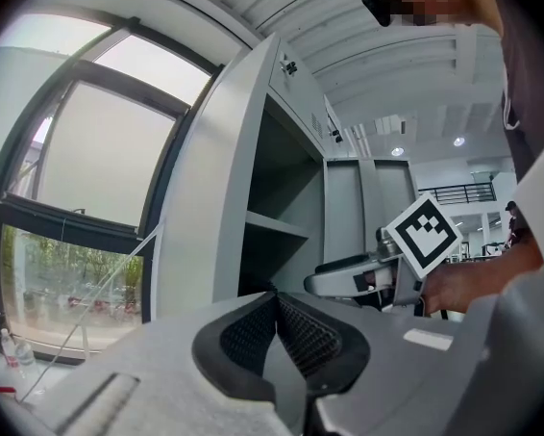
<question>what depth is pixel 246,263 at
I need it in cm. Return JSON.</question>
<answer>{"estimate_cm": 53.7}</answer>
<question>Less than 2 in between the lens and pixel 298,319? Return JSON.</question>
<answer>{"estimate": false}</answer>
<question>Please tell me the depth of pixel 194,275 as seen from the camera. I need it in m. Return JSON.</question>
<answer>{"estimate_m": 0.162}</answer>
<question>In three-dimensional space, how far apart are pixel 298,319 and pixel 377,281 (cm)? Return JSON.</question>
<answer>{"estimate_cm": 12.0}</answer>
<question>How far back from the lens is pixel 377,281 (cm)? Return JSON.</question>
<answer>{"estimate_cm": 13.5}</answer>
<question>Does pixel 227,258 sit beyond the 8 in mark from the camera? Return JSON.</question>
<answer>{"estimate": false}</answer>
